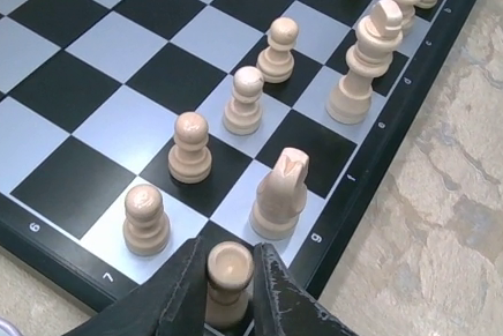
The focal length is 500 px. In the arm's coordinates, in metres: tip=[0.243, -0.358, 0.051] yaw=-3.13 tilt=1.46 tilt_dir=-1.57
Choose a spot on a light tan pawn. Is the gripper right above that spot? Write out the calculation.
Light tan pawn: pixel (188, 157)
Going straight down, the gripper lands at: (229, 253)
Error right in the image ≈ -0.016 m
Error up in the image ≈ 0.040 m
Image right, in the arm's axes = (cos(yaw), sin(yaw)) = (cos(-3.13), sin(-3.13)) = (-1.000, -0.012)
Image up, in the arm's axes = (-sin(yaw), cos(yaw)) = (0.012, -1.000)
Move = error right * image right + error up * image up = -0.016 * (-1.000, -0.012) + 0.040 * (0.012, -1.000) = (0.016, -0.040) m
Goal = tip + move = (0.243, -0.358) + (0.016, -0.040) = (0.259, -0.398) m
Distance to move = sqrt(0.016^2 + (-0.040)^2) = 0.043 m
Lined up (within 0.02 m)? 0.043 >= 0.02, so no
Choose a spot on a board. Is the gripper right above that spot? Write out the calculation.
Board: pixel (1, 29)
Going straight down, the gripper lands at: (229, 253)
Error right in the image ≈ -0.101 m
Error up in the image ≈ 0.106 m
Image right, in the arm's axes = (cos(yaw), sin(yaw)) = (cos(-3.13), sin(-3.13)) = (-1.000, -0.012)
Image up, in the arm's axes = (-sin(yaw), cos(yaw)) = (0.012, -1.000)
Move = error right * image right + error up * image up = -0.101 * (-1.000, -0.012) + 0.106 * (0.012, -1.000) = (0.102, -0.105) m
Goal = tip + move = (0.243, -0.358) + (0.102, -0.105) = (0.345, -0.463) m
Distance to move = sqrt(0.102^2 + (-0.105)^2) = 0.146 m
Lined up (within 0.02 m)? 0.146 >= 0.02, so no
